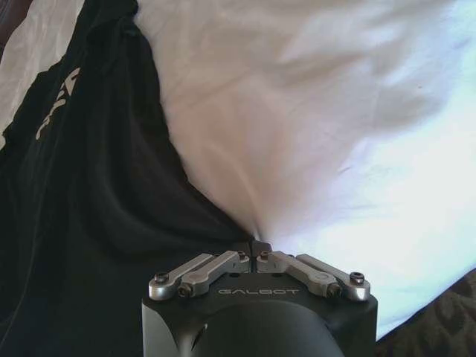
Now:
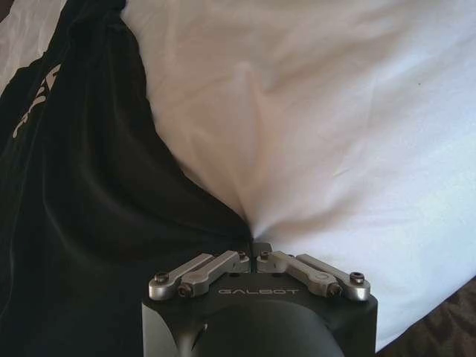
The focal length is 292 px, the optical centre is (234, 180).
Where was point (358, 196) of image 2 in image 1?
[362, 193]
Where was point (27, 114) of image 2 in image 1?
[48, 117]
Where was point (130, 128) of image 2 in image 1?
[146, 130]
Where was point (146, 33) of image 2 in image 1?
[159, 38]
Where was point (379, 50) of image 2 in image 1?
[381, 54]
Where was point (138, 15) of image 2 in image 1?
[152, 21]
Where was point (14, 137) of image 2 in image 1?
[37, 138]
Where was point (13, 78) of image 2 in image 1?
[34, 82]
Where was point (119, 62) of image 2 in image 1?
[134, 67]
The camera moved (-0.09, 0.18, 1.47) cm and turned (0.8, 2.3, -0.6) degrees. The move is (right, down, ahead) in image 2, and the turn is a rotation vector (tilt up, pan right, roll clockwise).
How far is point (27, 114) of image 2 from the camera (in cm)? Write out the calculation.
Match in image 1: (48, 117)
Lens distortion: small
Corrected for the turn = (48, 117) rotated by (-0.8, -2.3, 0.6) degrees = (32, 118)
Parallax in x = 32 - 27 = 5 px, too small to triangulate
Estimated depth ~ 48.5 cm
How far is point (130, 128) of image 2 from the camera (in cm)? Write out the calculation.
Match in image 1: (146, 130)
Lens distortion: small
Corrected for the turn = (146, 130) rotated by (-0.8, -2.3, 0.6) degrees = (134, 133)
Parallax in y = 133 - 128 = 5 px, too small to triangulate
Estimated depth ~ 29.5 cm
